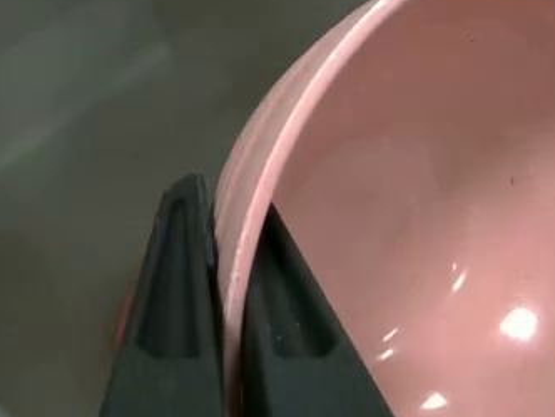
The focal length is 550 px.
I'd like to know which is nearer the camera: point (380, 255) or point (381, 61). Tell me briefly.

Point (381, 61) is closest.

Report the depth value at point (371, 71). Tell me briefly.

Approximately 0.137 m.

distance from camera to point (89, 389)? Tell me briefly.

Around 0.339 m.

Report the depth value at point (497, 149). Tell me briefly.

Around 0.170 m.

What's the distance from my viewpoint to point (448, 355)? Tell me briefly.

0.179 m or so.

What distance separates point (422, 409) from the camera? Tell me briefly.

Point (422, 409) sits about 0.172 m away.

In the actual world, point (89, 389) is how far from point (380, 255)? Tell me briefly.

The distance is about 0.250 m.

